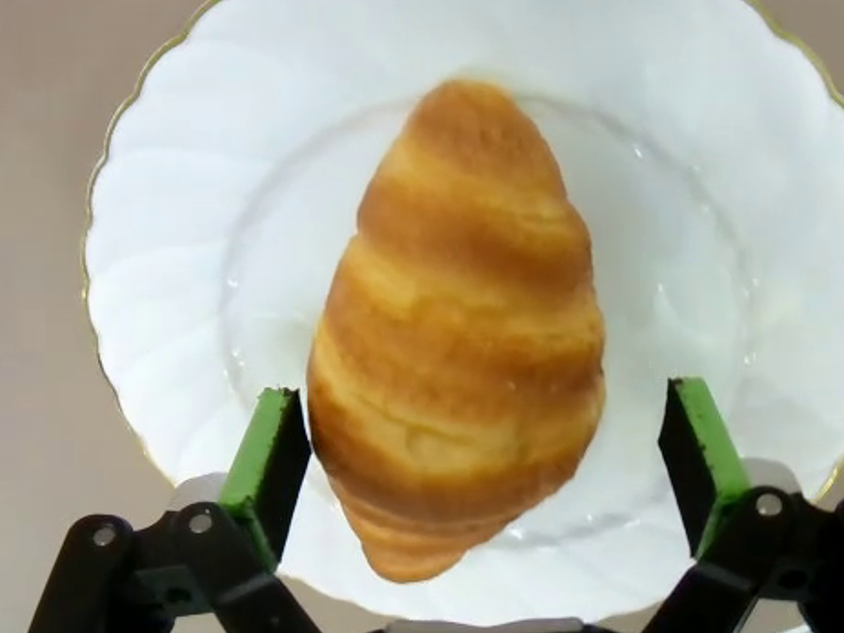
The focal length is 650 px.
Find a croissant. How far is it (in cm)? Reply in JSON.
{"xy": [459, 393], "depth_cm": 12.4}
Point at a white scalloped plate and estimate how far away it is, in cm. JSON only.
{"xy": [721, 175], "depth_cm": 13.6}
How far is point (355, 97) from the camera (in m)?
0.14
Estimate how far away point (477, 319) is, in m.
0.12
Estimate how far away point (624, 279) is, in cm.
15.2
